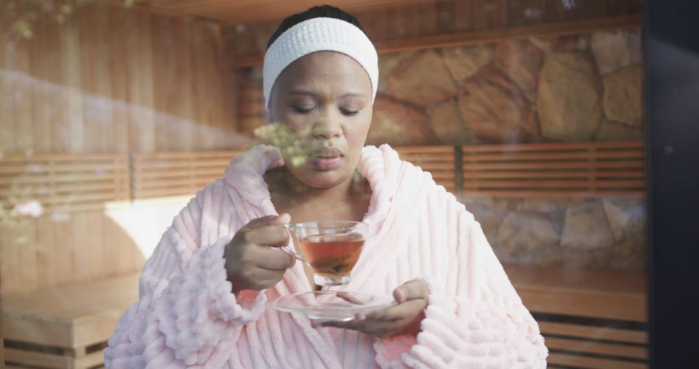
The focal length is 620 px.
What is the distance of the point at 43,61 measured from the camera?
129cm

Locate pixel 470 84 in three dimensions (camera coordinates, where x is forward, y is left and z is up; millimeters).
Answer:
(1058, -207, 171)

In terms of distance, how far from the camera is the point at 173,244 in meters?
0.77

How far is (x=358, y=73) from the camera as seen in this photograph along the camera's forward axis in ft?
2.29

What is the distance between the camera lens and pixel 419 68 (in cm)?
102

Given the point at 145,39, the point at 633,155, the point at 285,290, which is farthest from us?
the point at 145,39

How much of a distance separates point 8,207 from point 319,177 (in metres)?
0.94

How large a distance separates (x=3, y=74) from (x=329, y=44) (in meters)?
0.89

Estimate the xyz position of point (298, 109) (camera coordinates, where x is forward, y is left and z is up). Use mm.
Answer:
(686, 57, 83)

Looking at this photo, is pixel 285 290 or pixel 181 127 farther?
pixel 181 127

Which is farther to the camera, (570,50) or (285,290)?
(570,50)

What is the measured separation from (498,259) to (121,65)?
0.82 m

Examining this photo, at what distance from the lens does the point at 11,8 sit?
4.05ft

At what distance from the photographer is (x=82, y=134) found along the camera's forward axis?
1315 mm

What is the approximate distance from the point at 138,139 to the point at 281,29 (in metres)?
0.57

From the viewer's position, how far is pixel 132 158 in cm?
124

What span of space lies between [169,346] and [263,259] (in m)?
0.15

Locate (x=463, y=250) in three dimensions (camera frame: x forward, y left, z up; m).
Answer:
(0.76, -0.14, -0.08)

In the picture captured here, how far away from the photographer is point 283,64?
71cm

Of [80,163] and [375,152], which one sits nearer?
[375,152]

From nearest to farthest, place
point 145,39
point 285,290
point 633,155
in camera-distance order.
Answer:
point 285,290
point 633,155
point 145,39

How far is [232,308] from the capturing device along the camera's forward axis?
0.65 m

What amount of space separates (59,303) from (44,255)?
0.44 feet
